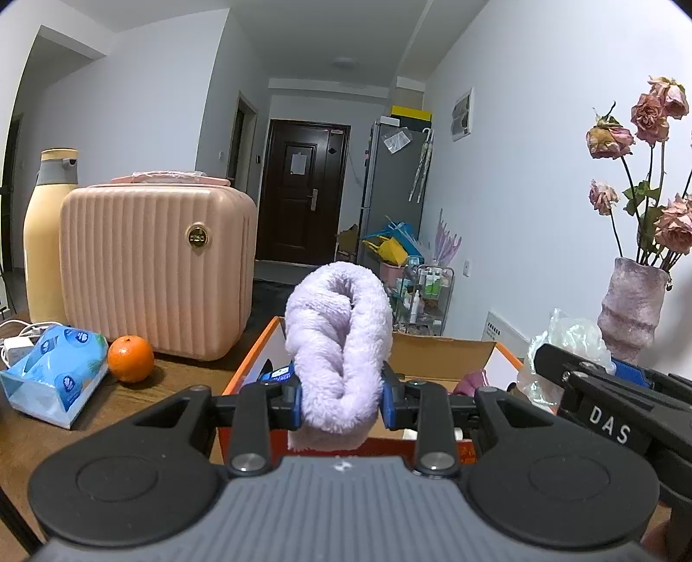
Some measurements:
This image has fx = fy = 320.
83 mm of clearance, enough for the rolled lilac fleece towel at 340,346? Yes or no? Yes
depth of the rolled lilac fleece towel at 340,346 137 mm
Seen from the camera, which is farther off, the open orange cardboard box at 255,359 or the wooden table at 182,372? The wooden table
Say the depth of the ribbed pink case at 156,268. 360 mm
